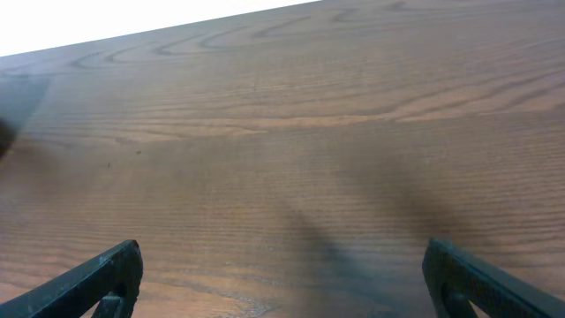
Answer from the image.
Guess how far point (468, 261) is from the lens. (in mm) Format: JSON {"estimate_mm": 76}
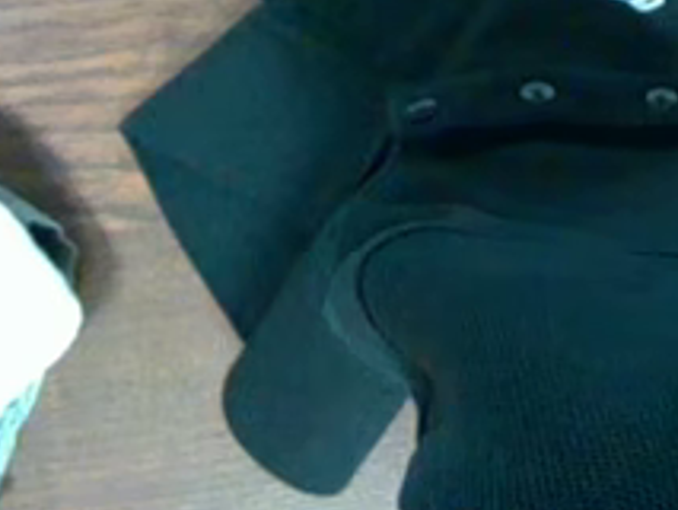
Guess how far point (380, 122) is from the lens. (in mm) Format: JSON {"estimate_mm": 385}
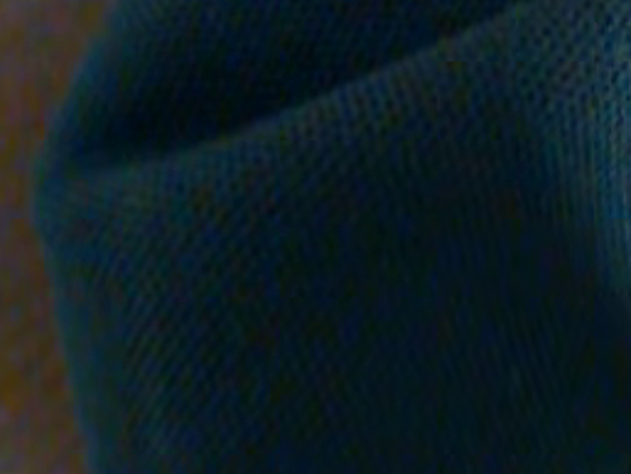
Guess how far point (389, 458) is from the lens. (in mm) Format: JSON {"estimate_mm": 77}
